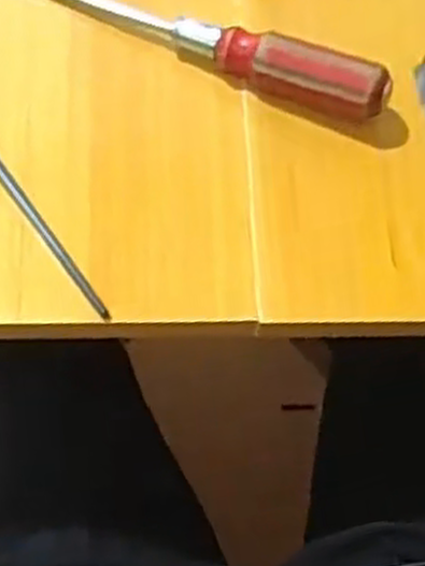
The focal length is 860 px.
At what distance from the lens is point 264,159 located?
0.434 meters

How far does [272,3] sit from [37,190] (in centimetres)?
17.0

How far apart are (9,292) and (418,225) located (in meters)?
0.192

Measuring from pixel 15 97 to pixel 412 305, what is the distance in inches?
8.62

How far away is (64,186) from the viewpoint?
416 mm

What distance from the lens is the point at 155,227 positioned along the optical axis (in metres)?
0.410

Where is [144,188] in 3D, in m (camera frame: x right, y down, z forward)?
(-0.033, -0.043, 0.421)

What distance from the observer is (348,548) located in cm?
45.1

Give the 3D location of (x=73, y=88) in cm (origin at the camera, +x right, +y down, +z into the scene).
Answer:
(-7.0, -9.6, 45.2)

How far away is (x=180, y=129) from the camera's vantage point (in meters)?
0.442

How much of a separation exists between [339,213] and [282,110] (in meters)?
0.064

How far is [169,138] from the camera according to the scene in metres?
0.438

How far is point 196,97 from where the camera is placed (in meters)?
0.453

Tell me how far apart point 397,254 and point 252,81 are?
11.3 centimetres

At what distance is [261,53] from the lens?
43.7 cm

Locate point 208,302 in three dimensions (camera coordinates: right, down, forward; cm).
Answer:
(-0.2, 0.9, 39.1)

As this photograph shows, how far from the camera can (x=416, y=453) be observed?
24.42 inches
